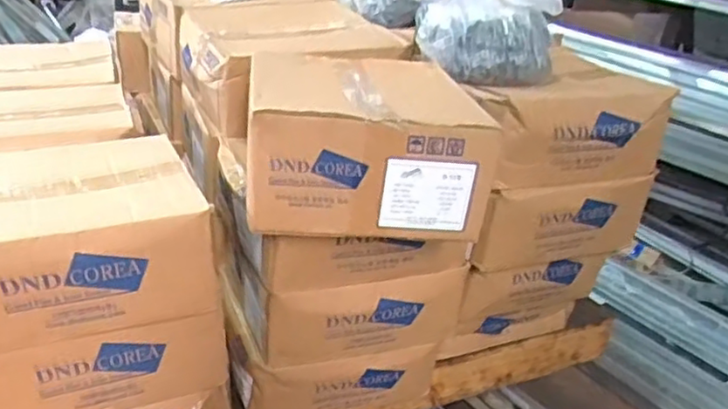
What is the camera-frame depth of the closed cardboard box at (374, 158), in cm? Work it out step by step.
Edge pixels: (247, 147), (501, 147)
Physical span across the view ≈ 32.8 cm
Span in pixels = 501 - 247 = 254 px
Focal length ≈ 660 px
Distance = focal length · physical span / span in pixels = 660 · 32.8 / 254 = 85.2 cm
